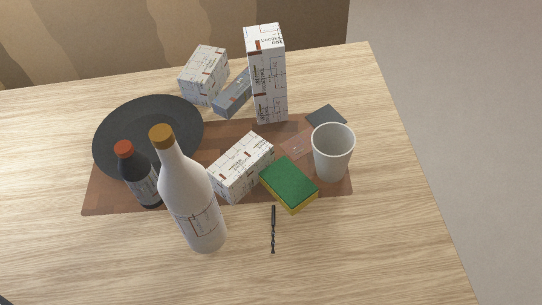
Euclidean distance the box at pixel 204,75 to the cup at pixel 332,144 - 326 mm
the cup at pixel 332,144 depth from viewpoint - 793 mm
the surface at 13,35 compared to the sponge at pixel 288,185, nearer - the sponge at pixel 288,185
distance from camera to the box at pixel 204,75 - 892 mm
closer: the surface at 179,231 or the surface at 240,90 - the surface at 179,231
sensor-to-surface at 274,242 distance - 725 mm
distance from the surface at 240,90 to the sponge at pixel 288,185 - 275 mm
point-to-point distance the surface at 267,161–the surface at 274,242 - 159 mm
